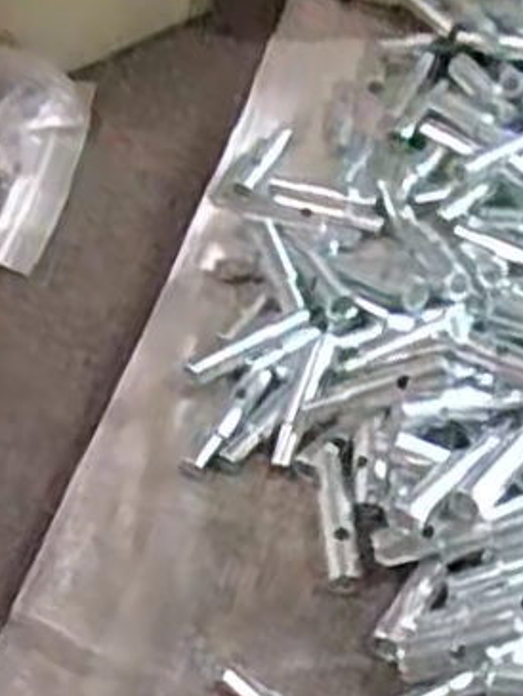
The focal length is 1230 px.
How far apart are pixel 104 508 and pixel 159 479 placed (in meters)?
0.022

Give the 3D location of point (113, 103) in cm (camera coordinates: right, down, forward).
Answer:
(-7.4, -12.1, 63.4)

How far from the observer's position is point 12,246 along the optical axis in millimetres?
543

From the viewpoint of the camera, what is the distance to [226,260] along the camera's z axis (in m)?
0.522

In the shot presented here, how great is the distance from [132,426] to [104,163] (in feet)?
0.607

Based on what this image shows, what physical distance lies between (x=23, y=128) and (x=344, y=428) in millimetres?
254

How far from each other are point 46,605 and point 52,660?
2.2 centimetres

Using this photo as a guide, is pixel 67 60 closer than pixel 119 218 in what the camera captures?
No

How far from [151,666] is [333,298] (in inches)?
6.51

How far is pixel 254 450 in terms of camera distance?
17.03 inches

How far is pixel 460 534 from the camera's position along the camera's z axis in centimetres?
37.3

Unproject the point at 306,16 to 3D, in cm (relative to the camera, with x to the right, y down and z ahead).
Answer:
(2.4, -17.2, 66.4)

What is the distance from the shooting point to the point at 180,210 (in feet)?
1.839

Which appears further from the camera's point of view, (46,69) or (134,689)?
(46,69)

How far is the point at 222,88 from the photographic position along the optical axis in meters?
0.633

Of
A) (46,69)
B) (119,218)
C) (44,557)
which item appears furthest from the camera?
(46,69)

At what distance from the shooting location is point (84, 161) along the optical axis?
1.952ft

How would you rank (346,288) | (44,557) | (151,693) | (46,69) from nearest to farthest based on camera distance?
1. (151,693)
2. (44,557)
3. (346,288)
4. (46,69)

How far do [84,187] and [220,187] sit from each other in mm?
67

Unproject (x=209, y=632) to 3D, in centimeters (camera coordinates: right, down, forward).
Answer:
(-1.7, 8.9, 37.8)

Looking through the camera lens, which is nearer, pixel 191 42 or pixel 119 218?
pixel 119 218

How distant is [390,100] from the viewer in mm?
598

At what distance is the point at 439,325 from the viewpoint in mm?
417
